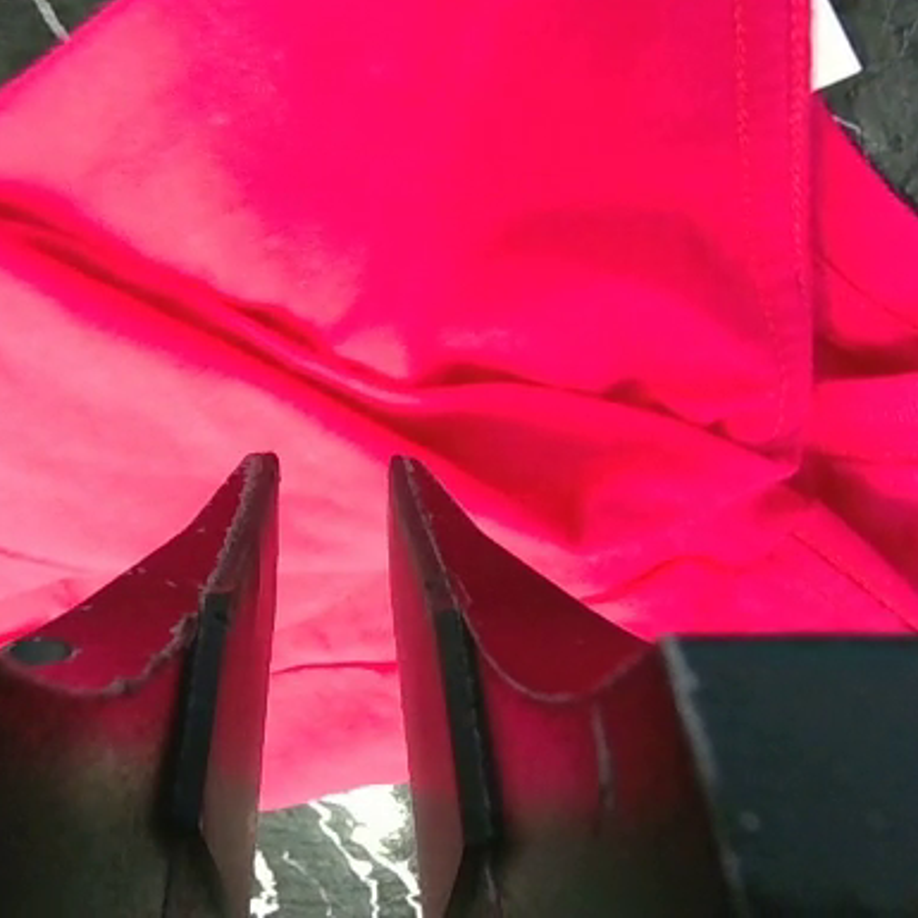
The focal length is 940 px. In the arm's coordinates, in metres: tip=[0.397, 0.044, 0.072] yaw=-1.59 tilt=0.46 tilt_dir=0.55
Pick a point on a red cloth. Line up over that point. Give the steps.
Red cloth: pixel (451, 165)
Spot straight below the gripper: (383, 365)
Offset right in the image ≈ 0.011 m
Offset up in the image ≈ 0.039 m
Image right, in the arm's axes = (cos(yaw), sin(yaw)) = (cos(-1.59), sin(-1.59)) = (-0.019, -1.000)
Image up, in the arm's axes = (-sin(yaw), cos(yaw)) = (1.000, -0.019)
Move = offset right × image right + offset up × image up = 0.011 × (-0.019, -1.000) + 0.039 × (1.000, -0.019) = (0.039, -0.012) m
New position = tip + move = (0.397, 0.044) + (0.039, -0.012) = (0.436, 0.032) m
Distance to move = √(0.039² + (-0.012)²) = 0.041 m
Lined up to begin with (within 0.02 m)? 0.041 ≥ 0.02, so no
